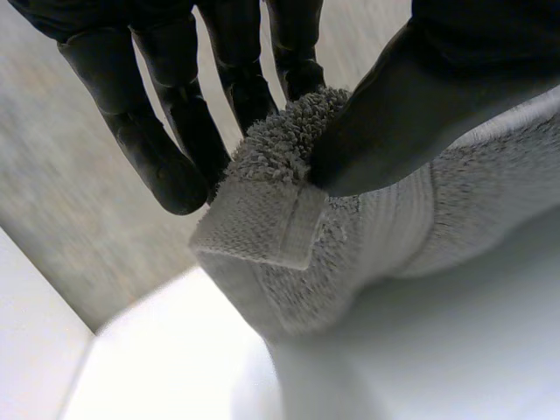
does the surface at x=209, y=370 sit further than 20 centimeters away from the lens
Yes.

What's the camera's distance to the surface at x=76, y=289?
61.4 centimeters.

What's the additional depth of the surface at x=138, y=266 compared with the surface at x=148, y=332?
9.7 centimeters.

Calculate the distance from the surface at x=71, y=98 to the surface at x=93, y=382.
44.3 centimeters.

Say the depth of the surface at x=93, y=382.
48.6 centimeters.

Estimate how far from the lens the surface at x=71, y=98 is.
55.8 centimeters.

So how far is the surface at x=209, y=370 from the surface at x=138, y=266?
31.2 centimeters.

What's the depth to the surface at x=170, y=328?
52.4 centimeters.

